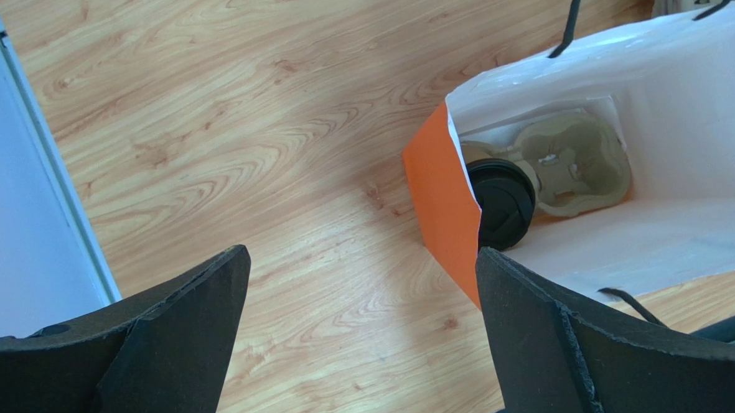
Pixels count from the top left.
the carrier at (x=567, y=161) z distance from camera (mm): 446
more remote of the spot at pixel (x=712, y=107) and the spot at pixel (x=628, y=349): spot at pixel (x=712, y=107)
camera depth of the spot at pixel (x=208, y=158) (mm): 469
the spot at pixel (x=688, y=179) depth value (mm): 327
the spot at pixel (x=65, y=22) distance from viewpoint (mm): 470
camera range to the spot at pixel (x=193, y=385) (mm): 101
